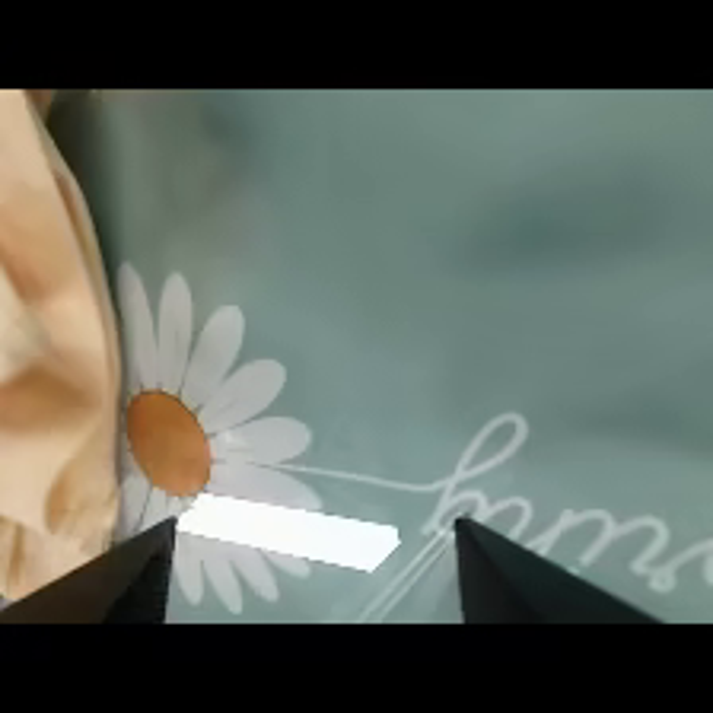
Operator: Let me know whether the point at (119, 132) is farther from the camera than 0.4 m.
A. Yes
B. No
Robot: B. No
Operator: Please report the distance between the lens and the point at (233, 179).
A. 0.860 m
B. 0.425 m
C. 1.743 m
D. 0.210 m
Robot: D. 0.210 m
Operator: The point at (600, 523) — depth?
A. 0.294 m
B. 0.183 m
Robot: B. 0.183 m
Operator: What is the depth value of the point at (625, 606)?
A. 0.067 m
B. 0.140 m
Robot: B. 0.140 m
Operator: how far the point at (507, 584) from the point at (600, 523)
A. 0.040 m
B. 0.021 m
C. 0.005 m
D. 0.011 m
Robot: A. 0.040 m
